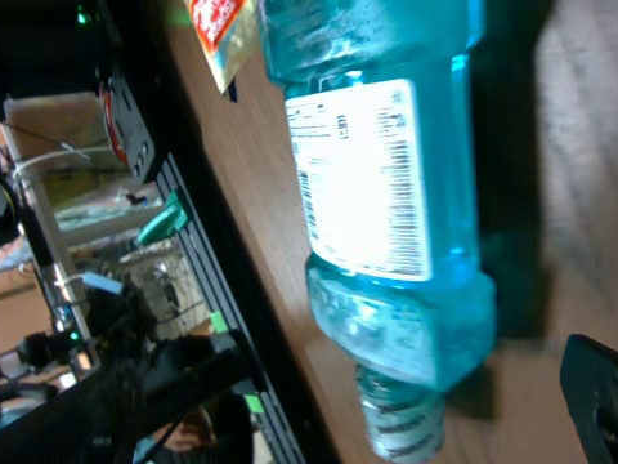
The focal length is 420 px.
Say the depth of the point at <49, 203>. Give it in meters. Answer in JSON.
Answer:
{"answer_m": 1.324}
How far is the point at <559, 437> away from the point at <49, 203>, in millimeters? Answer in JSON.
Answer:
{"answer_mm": 1484}
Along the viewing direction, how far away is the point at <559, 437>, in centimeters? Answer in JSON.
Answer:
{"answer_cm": 13.3}
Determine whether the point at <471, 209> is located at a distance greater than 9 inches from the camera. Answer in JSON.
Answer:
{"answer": false}
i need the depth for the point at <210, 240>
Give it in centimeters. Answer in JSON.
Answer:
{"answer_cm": 27.7}
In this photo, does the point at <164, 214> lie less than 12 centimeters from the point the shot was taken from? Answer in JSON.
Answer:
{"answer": false}
